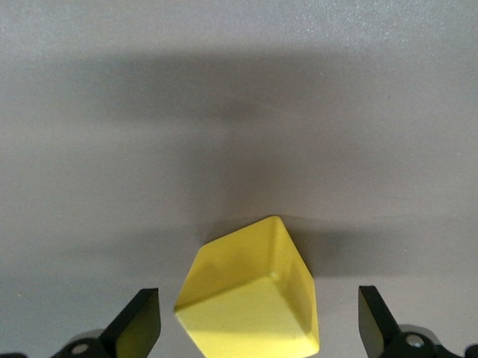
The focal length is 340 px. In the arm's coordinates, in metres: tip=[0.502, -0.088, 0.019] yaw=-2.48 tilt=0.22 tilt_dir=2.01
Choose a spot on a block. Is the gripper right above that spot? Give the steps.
Block: at (245, 307)
Where the gripper would land: (259, 292)
Error right in the image ≈ -0.002 m
Error up in the image ≈ 0.014 m, after correcting for the viewing angle (in raw pixels, the point is below the landing spot)
Image right, in the arm's axes = (cos(yaw), sin(yaw)) = (cos(-2.48), sin(-2.48)) = (-0.789, -0.614)
Image up, in the arm's axes = (-sin(yaw), cos(yaw)) = (0.614, -0.789)
Move = error right × image right + error up × image up = -0.002 × (-0.789, -0.614) + 0.014 × (0.614, -0.789) = (0.010, -0.010) m
New position = tip + move = (0.502, -0.088) + (0.010, -0.010) = (0.512, -0.098) m
Length of the move = √(0.010² + (-0.010)²) = 0.014 m
Lined up (within 0.02 m)? 0.014 < 0.02, so yes
